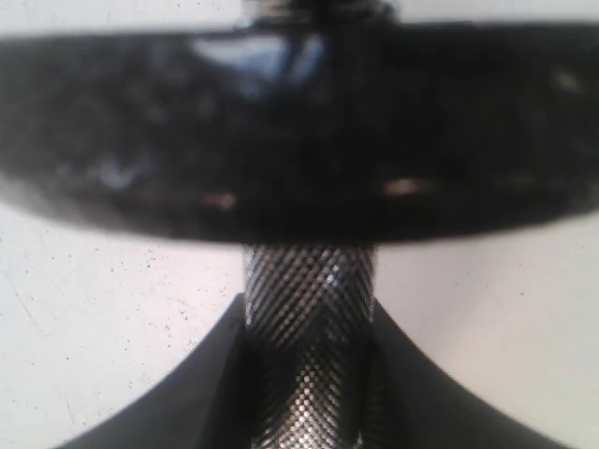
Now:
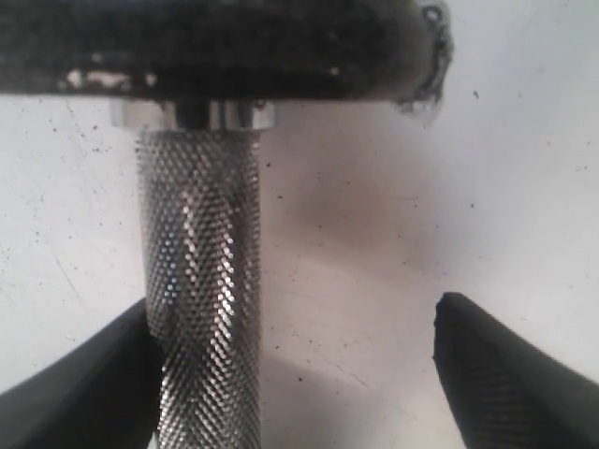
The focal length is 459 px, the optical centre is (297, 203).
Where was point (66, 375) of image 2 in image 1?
on the gripper
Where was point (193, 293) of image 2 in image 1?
moved
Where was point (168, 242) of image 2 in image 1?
moved
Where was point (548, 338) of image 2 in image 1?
[445, 335]
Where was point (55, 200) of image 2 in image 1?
[30, 246]
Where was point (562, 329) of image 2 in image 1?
[455, 327]
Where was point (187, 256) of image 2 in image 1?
moved
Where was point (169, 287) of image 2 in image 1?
moved
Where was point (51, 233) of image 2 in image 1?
[27, 274]
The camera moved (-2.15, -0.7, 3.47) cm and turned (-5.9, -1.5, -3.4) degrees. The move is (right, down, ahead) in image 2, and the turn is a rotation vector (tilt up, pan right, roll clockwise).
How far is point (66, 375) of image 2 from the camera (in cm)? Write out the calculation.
Match in image 1: it moves with the camera, so can't triangulate
Depth by eye ≈ 7.9 cm
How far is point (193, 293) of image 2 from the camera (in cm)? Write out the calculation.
Match in image 1: it moved, so can't triangulate
Depth by eye ≈ 9.1 cm
